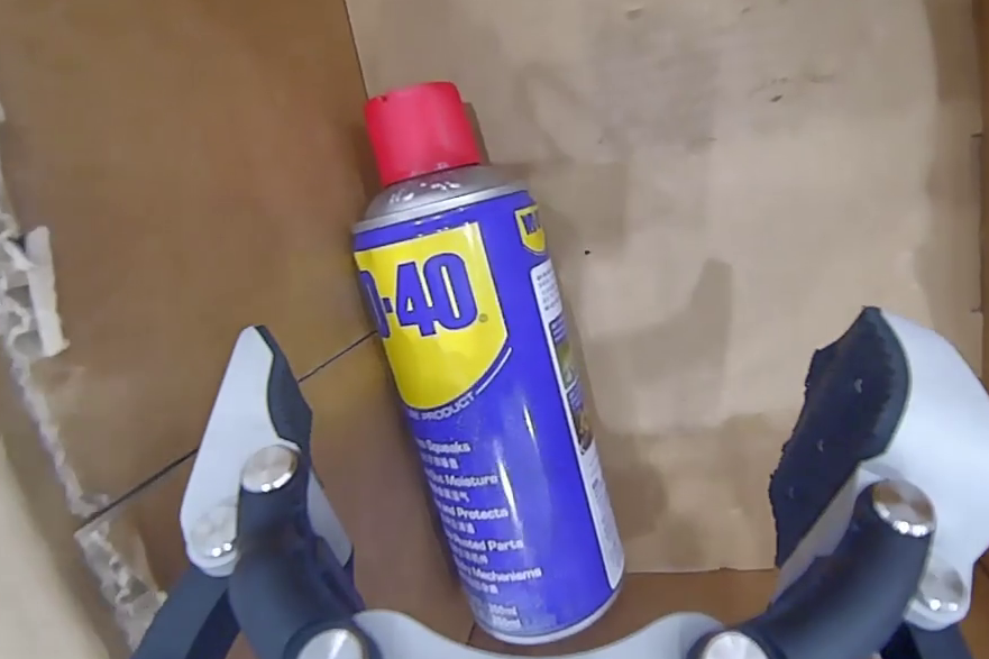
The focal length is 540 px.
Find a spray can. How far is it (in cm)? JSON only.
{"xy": [458, 280], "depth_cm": 15.5}
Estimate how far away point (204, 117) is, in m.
0.13
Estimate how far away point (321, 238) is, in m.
0.17
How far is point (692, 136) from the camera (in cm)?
19.1
